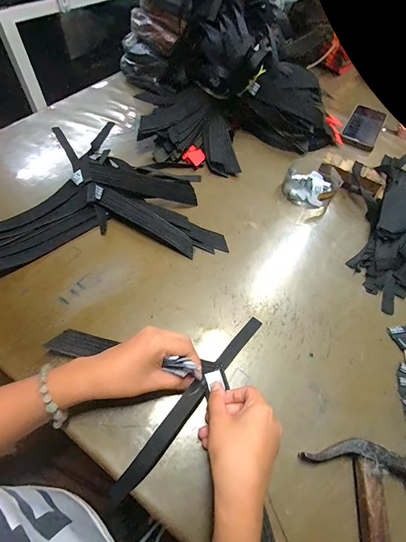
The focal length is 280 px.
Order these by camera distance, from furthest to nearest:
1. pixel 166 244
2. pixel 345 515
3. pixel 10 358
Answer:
pixel 166 244, pixel 10 358, pixel 345 515

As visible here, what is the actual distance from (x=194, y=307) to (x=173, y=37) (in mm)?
568

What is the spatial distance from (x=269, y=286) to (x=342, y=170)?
0.30 meters

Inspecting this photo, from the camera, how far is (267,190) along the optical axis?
0.54 m

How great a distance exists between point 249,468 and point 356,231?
0.42 m

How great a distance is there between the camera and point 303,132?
601 mm

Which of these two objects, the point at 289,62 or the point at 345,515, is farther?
the point at 289,62

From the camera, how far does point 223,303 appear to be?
40.1 centimetres

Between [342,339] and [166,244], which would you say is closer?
[342,339]

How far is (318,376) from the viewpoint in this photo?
0.36 metres

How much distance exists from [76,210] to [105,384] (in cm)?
30.7

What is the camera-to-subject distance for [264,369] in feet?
1.18

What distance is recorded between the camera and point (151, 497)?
283 millimetres

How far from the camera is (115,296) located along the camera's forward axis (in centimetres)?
40.0

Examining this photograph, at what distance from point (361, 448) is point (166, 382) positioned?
0.22 m

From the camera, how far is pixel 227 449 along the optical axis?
0.25 m

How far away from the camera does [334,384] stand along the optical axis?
0.35m

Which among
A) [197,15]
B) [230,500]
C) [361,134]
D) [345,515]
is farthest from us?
[361,134]

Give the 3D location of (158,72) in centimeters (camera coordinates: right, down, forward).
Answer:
(-10.0, -44.9, 63.4)

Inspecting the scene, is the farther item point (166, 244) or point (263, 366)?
point (166, 244)

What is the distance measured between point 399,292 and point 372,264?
0.06 meters

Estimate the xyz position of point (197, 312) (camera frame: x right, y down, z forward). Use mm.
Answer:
(-7, 57, 389)

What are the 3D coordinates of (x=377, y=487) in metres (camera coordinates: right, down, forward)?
(0.175, 0.216, 0.280)
